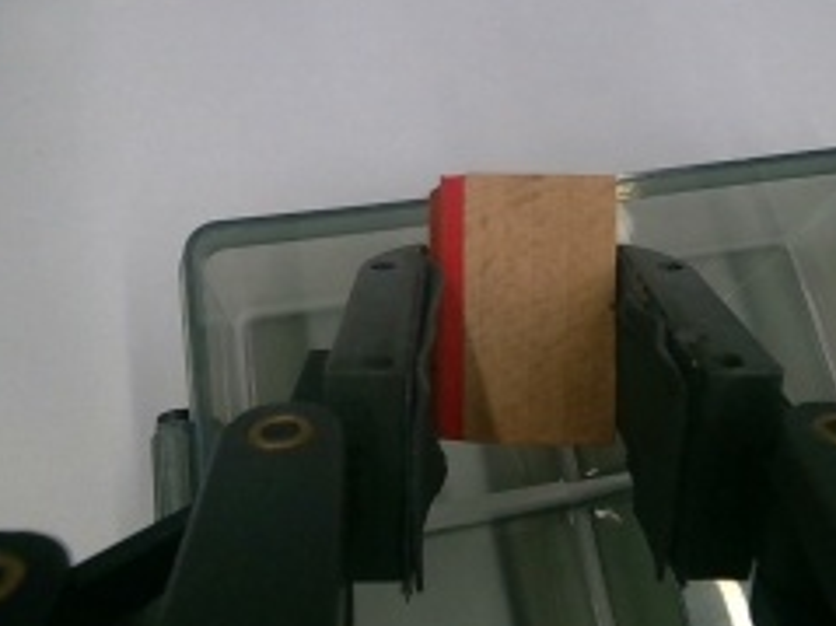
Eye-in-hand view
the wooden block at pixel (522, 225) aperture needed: 0.019 m
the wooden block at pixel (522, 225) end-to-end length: 0.030 m
